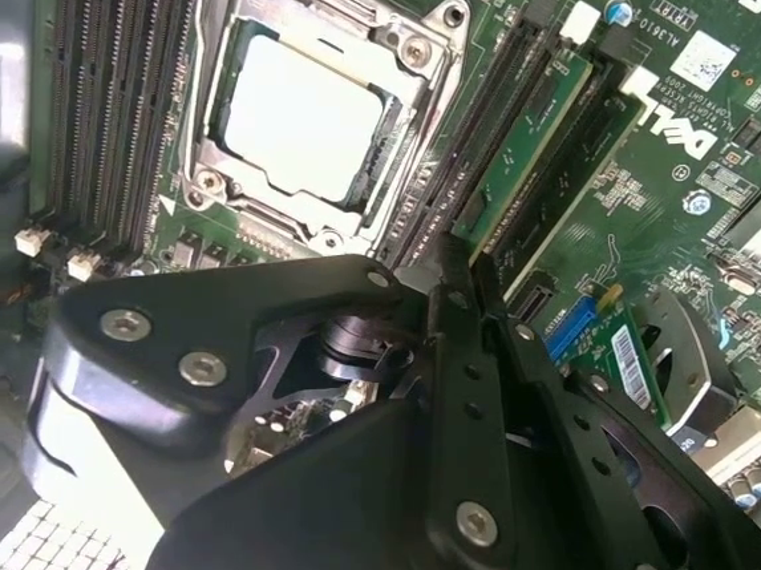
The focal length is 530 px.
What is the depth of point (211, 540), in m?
0.057
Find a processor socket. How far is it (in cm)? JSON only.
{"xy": [323, 92], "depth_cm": 15.6}
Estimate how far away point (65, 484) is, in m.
0.078
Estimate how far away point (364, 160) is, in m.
0.167
